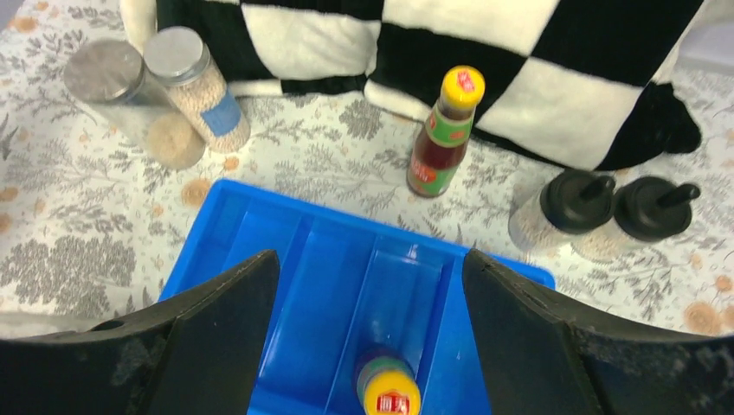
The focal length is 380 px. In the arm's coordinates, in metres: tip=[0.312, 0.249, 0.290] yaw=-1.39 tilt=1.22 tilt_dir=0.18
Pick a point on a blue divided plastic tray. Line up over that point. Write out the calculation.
Blue divided plastic tray: at (370, 291)
Spot straight below the gripper: (369, 314)
Offset right in the picture: about 0.002 m
Offset up in the picture: about 0.025 m
Picture right, in the arm's axes = (cos(yaw), sin(yaw)) = (cos(-1.39), sin(-1.39)) = (0.180, -0.984)
Picture up, in the arm's axes = (-sin(yaw), cos(yaw)) = (0.984, 0.180)
Move = offset right * picture right + offset up * picture up = 0.002 * (0.180, -0.984) + 0.025 * (0.984, 0.180) = (0.025, 0.003) m
Goal = tip + move = (0.312, 0.249) + (0.025, 0.003) = (0.337, 0.252) m
Length of the move = sqrt(0.025^2 + 0.003^2) = 0.025 m
Lined up already (within 0.02 m)? 0.025 >= 0.02, so no
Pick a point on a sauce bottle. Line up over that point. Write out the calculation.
Sauce bottle: at (389, 393)
Spot straight below the gripper: (369, 314)
Offset right in the picture: about 0.012 m
Offset up in the picture: about -0.059 m
Picture right, in the arm's axes = (cos(yaw), sin(yaw)) = (cos(-1.39), sin(-1.39)) = (0.180, -0.984)
Picture up, in the arm's axes = (-sin(yaw), cos(yaw)) = (0.984, 0.180)
Move = offset right * picture right + offset up * picture up = 0.012 * (0.180, -0.984) + (-0.059) * (0.984, 0.180) = (-0.056, -0.022) m
Goal = tip + move = (0.312, 0.249) + (-0.056, -0.022) = (0.256, 0.227) m
Length of the move = sqrt((-0.056)^2 + (-0.022)^2) = 0.060 m
Lined up already (within 0.02 m)? 0.060 >= 0.02, so no
